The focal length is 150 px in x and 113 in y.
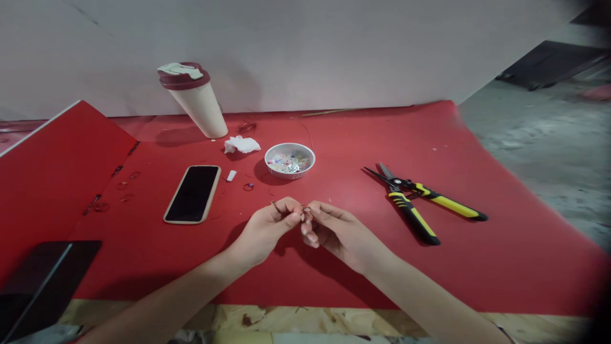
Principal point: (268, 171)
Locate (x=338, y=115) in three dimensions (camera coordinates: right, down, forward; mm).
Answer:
(211, -225, 459)

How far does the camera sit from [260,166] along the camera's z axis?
1.165ft

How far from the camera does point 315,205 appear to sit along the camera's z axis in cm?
20.6

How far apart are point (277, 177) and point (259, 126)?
23.4cm

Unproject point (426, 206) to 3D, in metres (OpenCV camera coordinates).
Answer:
(0.285, 0.085, 0.275)

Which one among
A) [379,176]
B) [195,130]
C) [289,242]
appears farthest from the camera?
[195,130]

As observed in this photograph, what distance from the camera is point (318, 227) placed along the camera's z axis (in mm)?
213

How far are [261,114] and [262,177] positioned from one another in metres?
0.298

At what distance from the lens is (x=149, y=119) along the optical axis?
48.5 centimetres

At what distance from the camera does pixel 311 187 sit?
12.35 inches

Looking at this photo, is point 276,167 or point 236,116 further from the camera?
point 236,116

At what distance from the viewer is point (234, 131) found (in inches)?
17.31

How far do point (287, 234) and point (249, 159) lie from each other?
22.9 centimetres

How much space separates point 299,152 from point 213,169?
207 mm

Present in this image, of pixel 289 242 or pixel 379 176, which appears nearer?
pixel 289 242

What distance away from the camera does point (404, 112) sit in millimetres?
441

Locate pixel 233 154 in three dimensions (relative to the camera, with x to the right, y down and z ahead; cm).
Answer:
(-8.9, -5.5, 38.3)

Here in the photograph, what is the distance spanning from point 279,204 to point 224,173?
18.6cm

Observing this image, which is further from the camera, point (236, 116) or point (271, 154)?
point (236, 116)

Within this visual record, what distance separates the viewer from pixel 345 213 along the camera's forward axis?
20.3 cm

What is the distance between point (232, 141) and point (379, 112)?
44.9 centimetres

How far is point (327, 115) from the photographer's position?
464mm

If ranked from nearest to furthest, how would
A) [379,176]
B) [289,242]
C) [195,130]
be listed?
[289,242], [379,176], [195,130]
